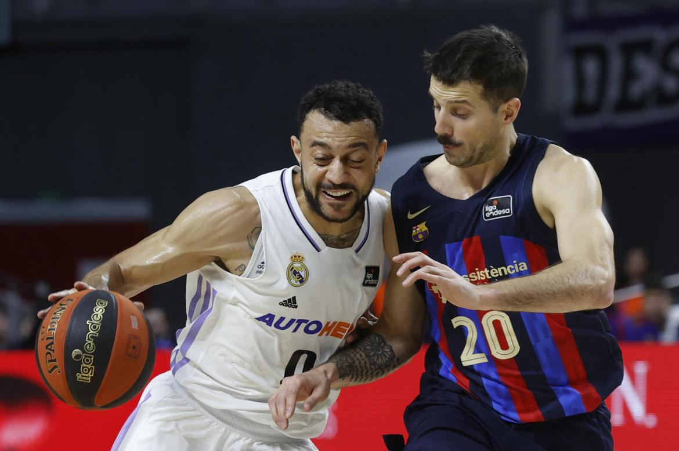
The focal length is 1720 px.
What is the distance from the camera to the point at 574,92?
70.1 ft

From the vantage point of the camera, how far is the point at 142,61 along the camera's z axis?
25156 millimetres

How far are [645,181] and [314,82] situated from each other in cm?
482

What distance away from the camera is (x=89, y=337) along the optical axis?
6422 mm

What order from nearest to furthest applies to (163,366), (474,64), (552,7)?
(474,64) < (163,366) < (552,7)

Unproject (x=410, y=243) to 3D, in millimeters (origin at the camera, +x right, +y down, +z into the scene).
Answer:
(301, 77, 7258)

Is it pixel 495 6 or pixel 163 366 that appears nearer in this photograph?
pixel 163 366

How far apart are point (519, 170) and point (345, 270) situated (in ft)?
2.92

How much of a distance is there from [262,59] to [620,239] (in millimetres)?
5511

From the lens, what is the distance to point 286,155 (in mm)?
22656

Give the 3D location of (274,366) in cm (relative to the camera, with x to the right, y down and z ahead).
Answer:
(-27, 59, 721)

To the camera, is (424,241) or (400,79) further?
(400,79)

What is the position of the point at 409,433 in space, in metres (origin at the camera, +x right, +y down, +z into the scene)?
(0.29, 0.86, 7.07)

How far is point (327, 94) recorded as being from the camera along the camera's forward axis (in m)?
7.20

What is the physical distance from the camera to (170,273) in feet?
23.6

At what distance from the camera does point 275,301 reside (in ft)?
23.2

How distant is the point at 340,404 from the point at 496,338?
11.9 ft

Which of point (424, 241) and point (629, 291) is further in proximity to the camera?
point (629, 291)

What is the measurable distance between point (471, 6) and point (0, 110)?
26.2 feet

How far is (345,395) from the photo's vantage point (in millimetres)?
10359

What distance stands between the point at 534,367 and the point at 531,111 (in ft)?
49.8

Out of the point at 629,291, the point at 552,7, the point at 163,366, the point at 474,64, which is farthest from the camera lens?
the point at 552,7

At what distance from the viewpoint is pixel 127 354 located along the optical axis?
21.6 feet
